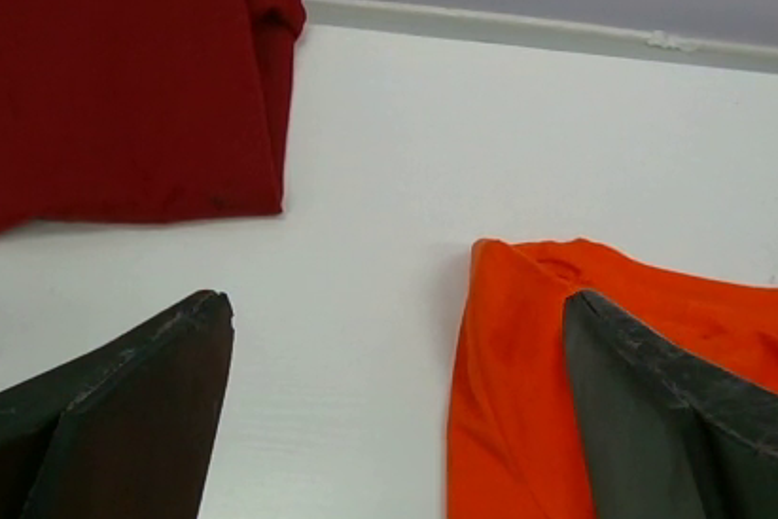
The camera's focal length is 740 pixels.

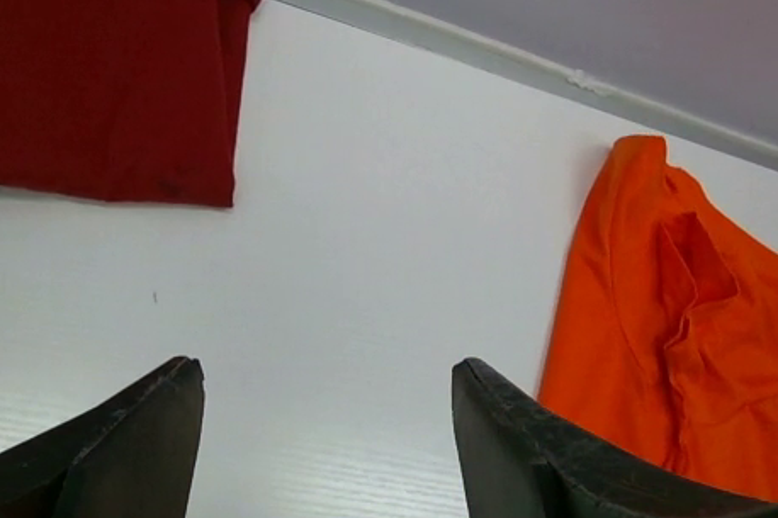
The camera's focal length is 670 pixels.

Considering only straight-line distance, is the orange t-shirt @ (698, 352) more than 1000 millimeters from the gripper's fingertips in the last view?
nope
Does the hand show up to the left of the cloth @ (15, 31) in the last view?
nope
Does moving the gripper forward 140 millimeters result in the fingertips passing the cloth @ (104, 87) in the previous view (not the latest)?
nope
